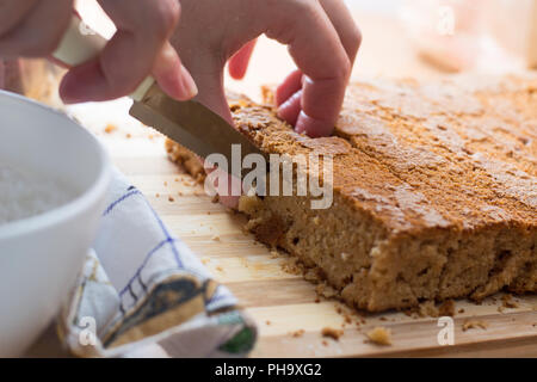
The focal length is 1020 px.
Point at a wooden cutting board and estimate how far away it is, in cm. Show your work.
Pixel: (282, 287)
Edges: (74, 111), (536, 355)
Size in pixels = √((536 - 74)² + (355 - 111)²) = 522 px
True size ≈ 31.2 cm
Distance from the camera = focal length × true size / size in pixels = 1020 × 31.2 / 522 = 61.0 cm
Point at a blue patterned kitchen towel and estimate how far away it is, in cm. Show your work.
Pixel: (149, 293)
Edges: (92, 250), (245, 355)
Size in pixels = √((245 - 92)² + (355 - 250)²) = 186 px
True size ≈ 9.6 cm
Distance from the camera = focal length × true size / size in pixels = 1020 × 9.6 / 186 = 52.6 cm
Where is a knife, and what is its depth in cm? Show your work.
Pixel: (162, 106)
Edges: (65, 37), (248, 171)
Size in pixels = √((248 - 65)² + (171 - 37)²) = 227 px
True size ≈ 13.0 cm
Distance from the camera = focal length × true size / size in pixels = 1020 × 13.0 / 227 = 58.4 cm
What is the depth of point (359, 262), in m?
0.59
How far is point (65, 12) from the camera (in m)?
0.48
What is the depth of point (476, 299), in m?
0.61
